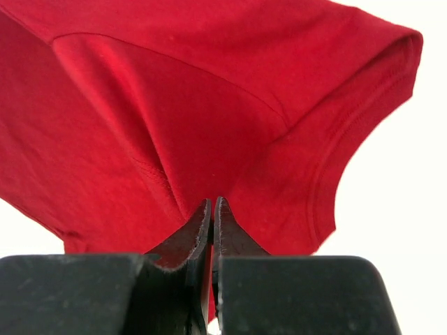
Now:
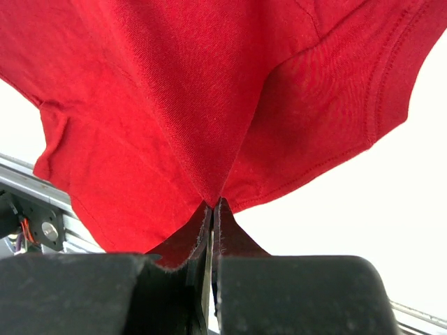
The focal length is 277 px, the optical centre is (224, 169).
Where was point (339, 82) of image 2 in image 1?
[287, 208]
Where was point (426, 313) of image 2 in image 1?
out of view
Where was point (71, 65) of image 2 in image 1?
[88, 204]
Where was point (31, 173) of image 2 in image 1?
hidden
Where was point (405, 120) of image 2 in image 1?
[335, 230]
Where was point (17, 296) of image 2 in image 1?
on the gripper
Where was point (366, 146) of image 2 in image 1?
[314, 250]
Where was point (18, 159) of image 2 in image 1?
hidden
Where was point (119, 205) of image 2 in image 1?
hidden
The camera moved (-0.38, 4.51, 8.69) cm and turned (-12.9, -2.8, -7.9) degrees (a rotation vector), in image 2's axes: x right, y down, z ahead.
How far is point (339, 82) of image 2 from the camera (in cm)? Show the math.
In image 1: (287, 208)
Lens distortion: small
Corrected for the turn = (287, 208) rotated by (12.9, 2.8, 7.9) degrees = (299, 155)
Disparity in y = 155 - 82 = 73 px
Pixels from centre = 155 - 169 = -14 px
Depth = (focal length * move down - pixels from centre * move ahead) / disparity = (277 * 4.51 - (-14) * 8.69) / 73 = (1249.27 - (-121.66)) / 73 = 1370.93 / 73 = 18.8 cm
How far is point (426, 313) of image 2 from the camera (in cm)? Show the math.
In image 1: out of view, so can't triangulate
Depth ~ 21.2 cm
